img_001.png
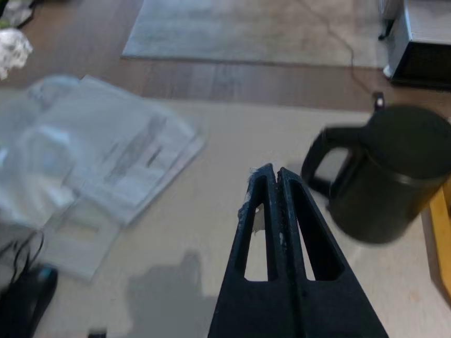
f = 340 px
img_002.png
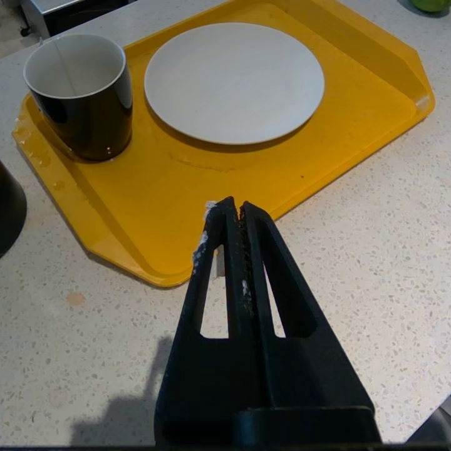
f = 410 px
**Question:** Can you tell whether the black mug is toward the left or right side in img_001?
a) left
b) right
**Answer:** b

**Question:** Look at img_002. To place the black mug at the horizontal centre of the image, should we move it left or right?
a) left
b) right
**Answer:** b

